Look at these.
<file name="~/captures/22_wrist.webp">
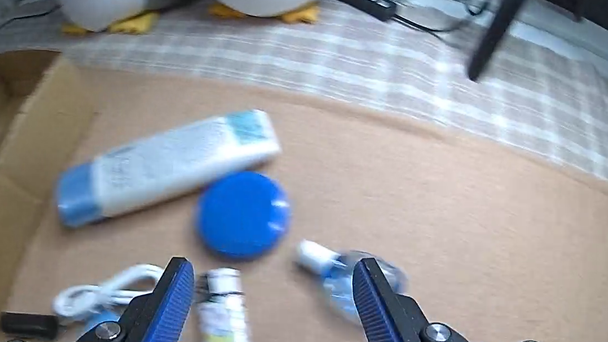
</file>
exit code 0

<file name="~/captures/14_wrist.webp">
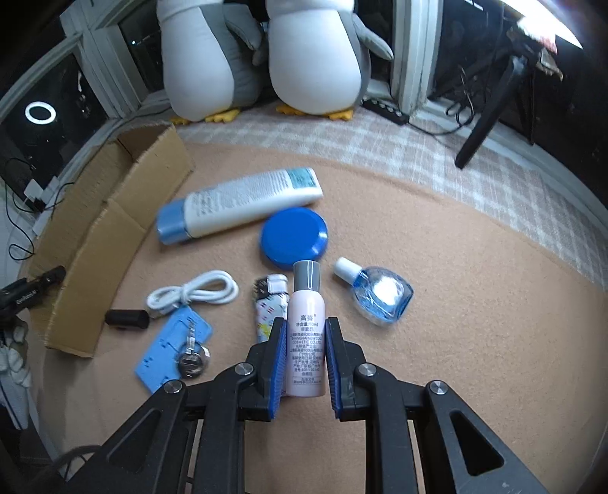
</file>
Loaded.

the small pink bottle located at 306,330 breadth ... 18 millimetres.
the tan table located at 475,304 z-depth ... 143 millimetres.
